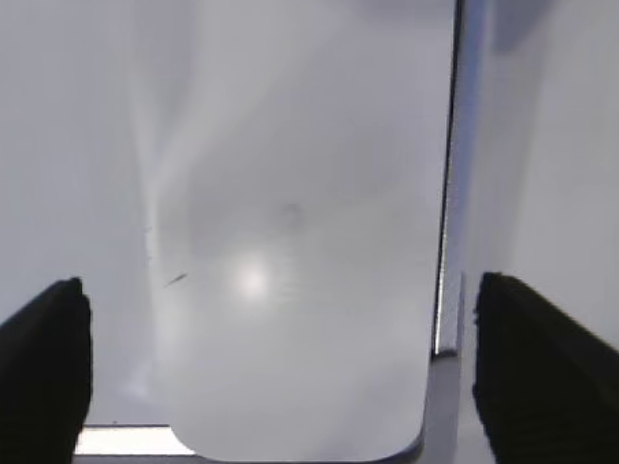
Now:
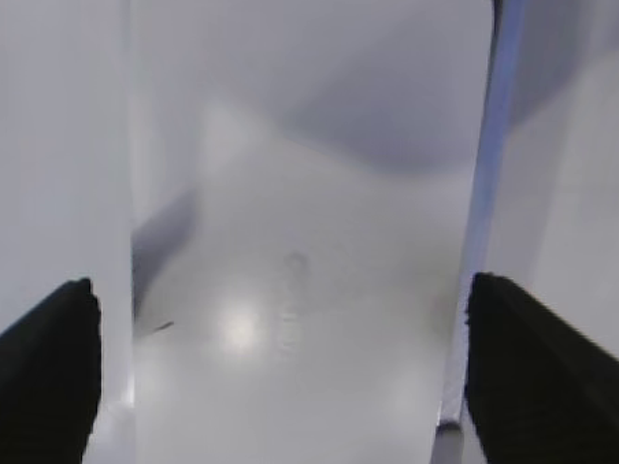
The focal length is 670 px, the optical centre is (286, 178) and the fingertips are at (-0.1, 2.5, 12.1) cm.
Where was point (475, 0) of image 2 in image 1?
out of view
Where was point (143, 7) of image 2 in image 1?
out of view
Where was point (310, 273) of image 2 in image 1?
[303, 221]
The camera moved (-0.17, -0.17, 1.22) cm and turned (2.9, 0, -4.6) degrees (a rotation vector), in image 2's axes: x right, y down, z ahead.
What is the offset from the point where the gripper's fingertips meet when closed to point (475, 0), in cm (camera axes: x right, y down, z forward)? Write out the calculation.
In image 1: out of view, so can't triangulate
Depth ≈ 11.7 cm
Right of the camera = (x − centre x) × depth / focal length = (475 − 286) × 11.7 / 670 = 3.3 cm
Down from the camera = (y − centre y) × depth / focal length = (0 − 178) × 11.7 / 670 = -3.1 cm
From the fingertips = (right, down, depth) − fingertips = (3.3, -3.1, 11.7) − (-0.1, 2.5, 12.1) = (3.4, -5.6, -0.4) cm
Would the fingertips close on that exact spot? no
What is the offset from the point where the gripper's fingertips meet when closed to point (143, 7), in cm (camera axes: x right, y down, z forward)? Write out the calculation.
In image 1: out of view, so can't triangulate
Depth ≈ 12.0 cm
Right of the camera = (x − centre x) × depth / focal length = (143 − 286) × 12.0 / 670 = -2.6 cm
Down from the camera = (y − centre y) × depth / focal length = (7 − 178) × 12.0 / 670 = -3.1 cm
From the fingertips = (right, down, depth) − fingertips = (-2.6, -3.1, 12.0) − (-0.1, 2.5, 12.1) = (-2.5, -5.6, -0.1) cm
Would the fingertips close on that exact spot? no
